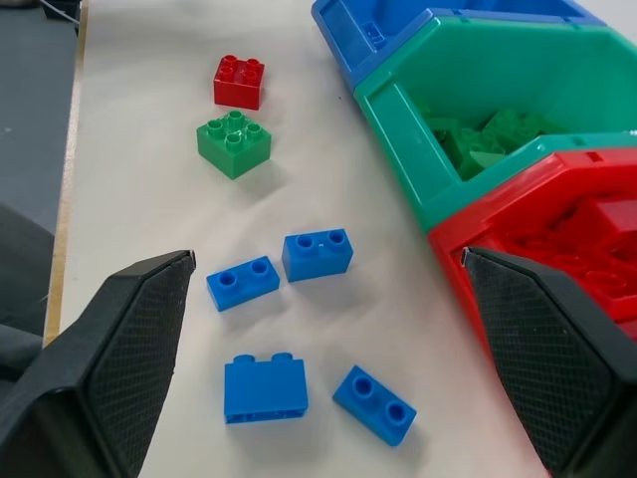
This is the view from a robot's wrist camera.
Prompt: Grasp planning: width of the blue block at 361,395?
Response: Edge to edge, the blue block at 361,395 spans 1.7 cm.

